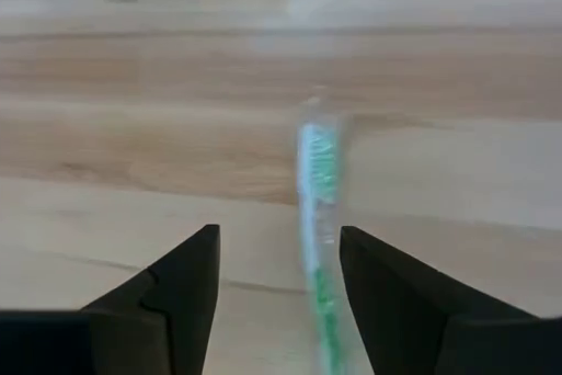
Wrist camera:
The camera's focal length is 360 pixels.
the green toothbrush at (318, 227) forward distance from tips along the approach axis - 55 mm.
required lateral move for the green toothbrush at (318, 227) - Right.
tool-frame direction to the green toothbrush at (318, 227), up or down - Down.
